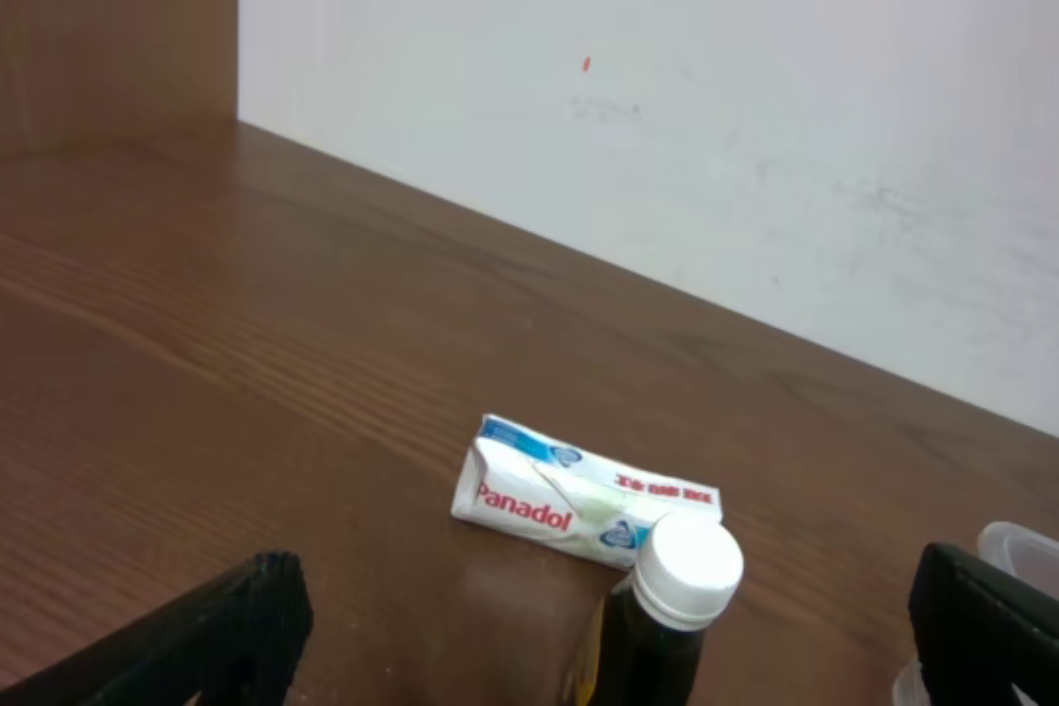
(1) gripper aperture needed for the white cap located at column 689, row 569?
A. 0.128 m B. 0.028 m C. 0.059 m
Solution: B
